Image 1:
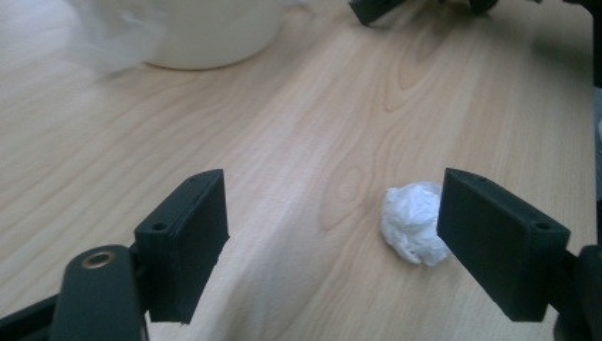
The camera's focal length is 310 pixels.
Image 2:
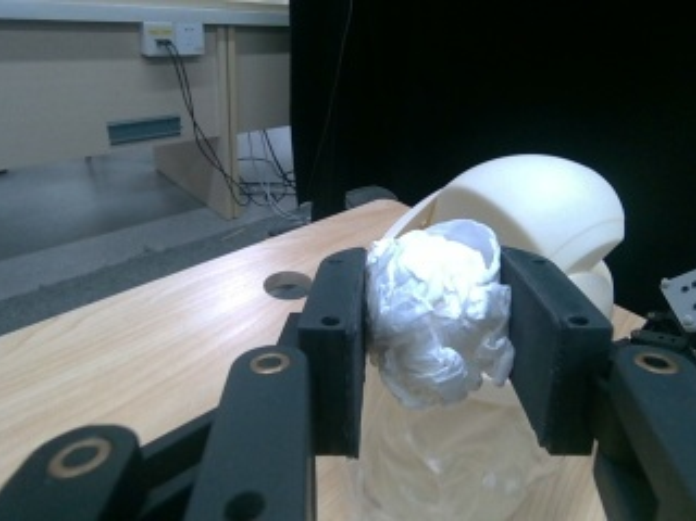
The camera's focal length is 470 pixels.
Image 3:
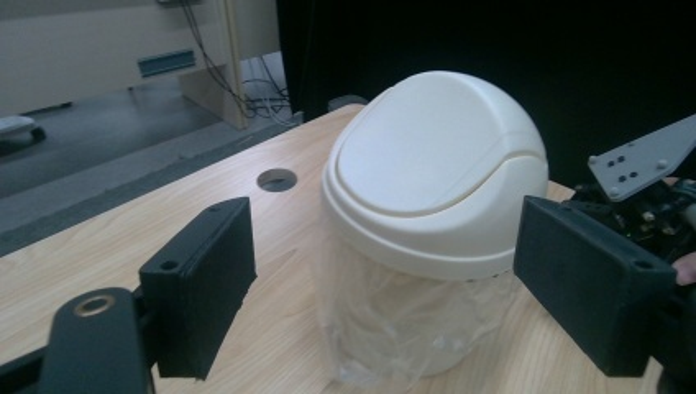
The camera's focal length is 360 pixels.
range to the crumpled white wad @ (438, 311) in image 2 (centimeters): 9.0
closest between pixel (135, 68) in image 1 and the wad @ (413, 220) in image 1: wad @ (413, 220) in image 1
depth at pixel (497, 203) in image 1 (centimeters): 7.6
